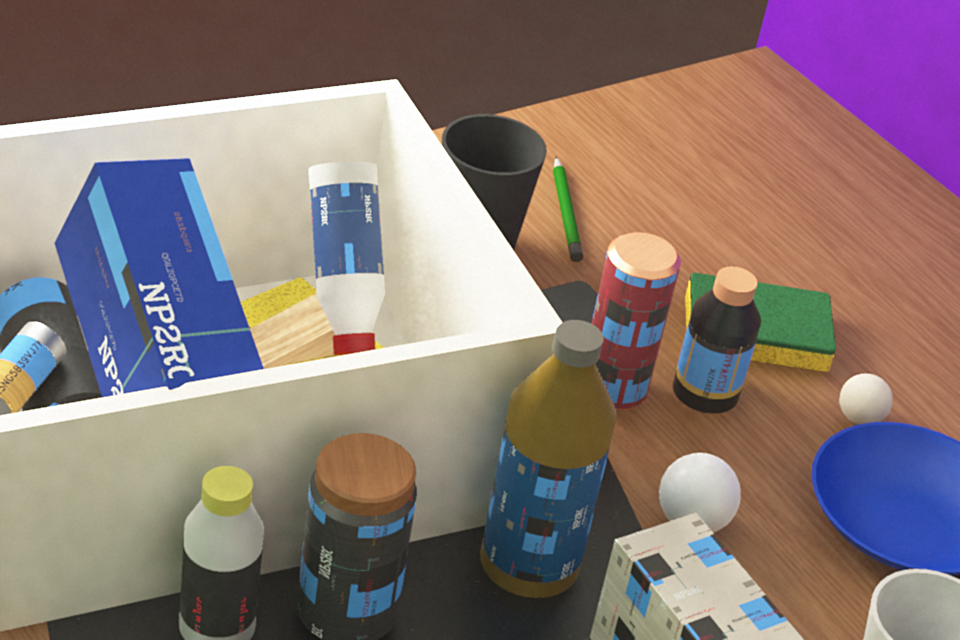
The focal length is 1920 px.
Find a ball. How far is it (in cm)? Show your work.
Location: (866, 399)
Edge pixels: (840, 402), (891, 395)
Apparent span = √((891 - 840)² + (402 - 395)²) = 51 px
Actual span ≈ 3.9 cm
Depth = focal length · actual span / apparent span = 1920 · 3.9 / 51 = 146.8 cm
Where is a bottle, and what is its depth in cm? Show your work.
Location: (221, 560)
Edge pixels: (183, 551), (261, 555)
Apparent span = √((261 - 183)² + (555 - 551)²) = 78 px
Actual span ≈ 4.7 cm
Depth = focal length · actual span / apparent span = 1920 · 4.7 / 78 = 115.7 cm
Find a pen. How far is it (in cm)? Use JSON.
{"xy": [567, 212], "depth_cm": 161.9}
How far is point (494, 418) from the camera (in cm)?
126.5
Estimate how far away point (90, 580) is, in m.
1.21
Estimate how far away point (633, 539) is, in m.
1.21
